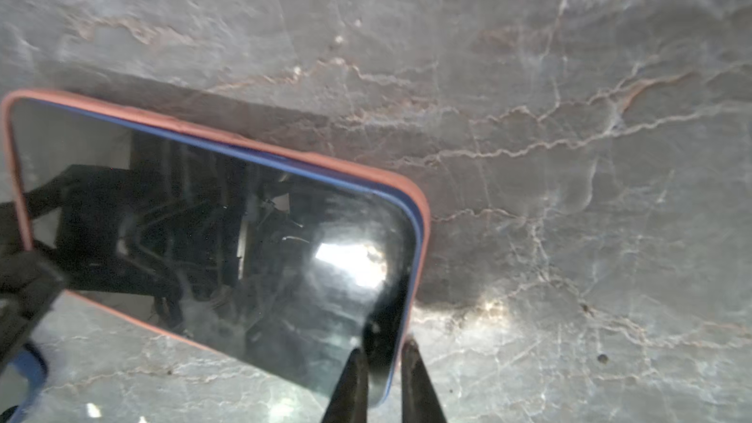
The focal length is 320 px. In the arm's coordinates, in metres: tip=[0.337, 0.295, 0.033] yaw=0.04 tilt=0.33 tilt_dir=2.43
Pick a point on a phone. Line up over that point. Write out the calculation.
Phone: at (250, 246)
Where the gripper would land: (382, 354)
Offset right in the image ≈ -0.041 m
Offset up in the image ≈ 0.030 m
Image right, in the arm's axes = (cos(yaw), sin(yaw)) = (cos(0.04), sin(0.04)) = (0.999, 0.040)
Image up, in the arm's axes = (-sin(yaw), cos(yaw)) = (-0.040, 0.999)
Move = offset right × image right + offset up × image up = -0.041 × (0.999, 0.040) + 0.030 × (-0.040, 0.999) = (-0.042, 0.028) m
Goal = tip + move = (0.337, 0.295) + (-0.042, 0.028) = (0.295, 0.323) m
Distance to move = √((-0.042)² + 0.028²) = 0.050 m
Lined up to begin with (within 0.02 m)? 0.050 ≥ 0.02, so no
